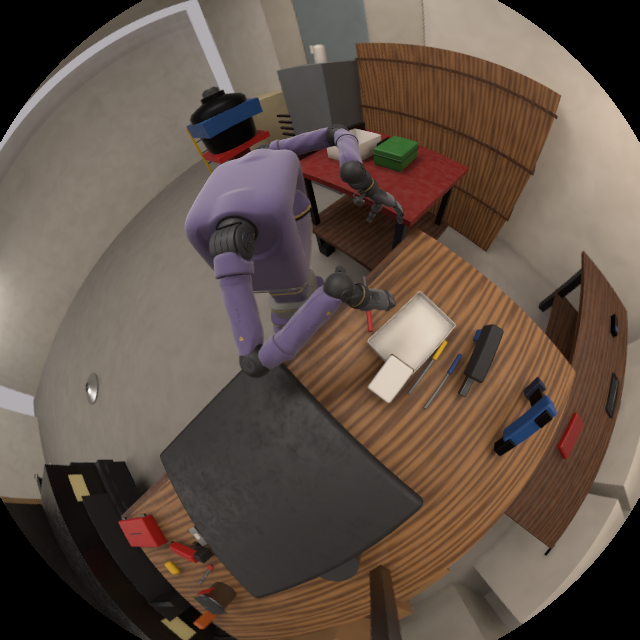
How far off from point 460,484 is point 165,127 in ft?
21.60

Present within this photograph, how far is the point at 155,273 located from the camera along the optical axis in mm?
2473

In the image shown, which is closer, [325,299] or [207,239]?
[325,299]

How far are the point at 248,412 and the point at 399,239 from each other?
1092 millimetres

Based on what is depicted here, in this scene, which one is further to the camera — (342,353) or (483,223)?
(483,223)

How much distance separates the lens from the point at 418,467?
0.59 metres

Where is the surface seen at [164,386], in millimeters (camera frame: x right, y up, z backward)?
(-1605, -686, -1810)

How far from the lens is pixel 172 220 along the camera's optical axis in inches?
115.28

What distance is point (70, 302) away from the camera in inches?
121.19

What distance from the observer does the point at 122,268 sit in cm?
279.9

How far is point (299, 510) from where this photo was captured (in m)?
0.47

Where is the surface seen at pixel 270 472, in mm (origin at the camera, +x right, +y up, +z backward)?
(-150, -461, -545)

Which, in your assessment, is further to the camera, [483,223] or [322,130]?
[483,223]

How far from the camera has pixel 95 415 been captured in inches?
71.24

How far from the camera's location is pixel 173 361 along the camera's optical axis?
1898 millimetres

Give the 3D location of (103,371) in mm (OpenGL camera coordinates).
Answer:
(-3167, -753, -2048)

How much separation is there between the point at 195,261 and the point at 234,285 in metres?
2.38

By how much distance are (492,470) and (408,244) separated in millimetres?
1040

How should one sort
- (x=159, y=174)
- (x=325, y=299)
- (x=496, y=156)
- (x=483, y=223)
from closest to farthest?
1. (x=325, y=299)
2. (x=496, y=156)
3. (x=483, y=223)
4. (x=159, y=174)

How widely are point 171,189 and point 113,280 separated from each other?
2.40m

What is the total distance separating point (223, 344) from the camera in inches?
73.76

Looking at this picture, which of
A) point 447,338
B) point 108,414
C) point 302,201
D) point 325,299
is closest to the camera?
point 325,299

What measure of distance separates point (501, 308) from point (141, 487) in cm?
351.9
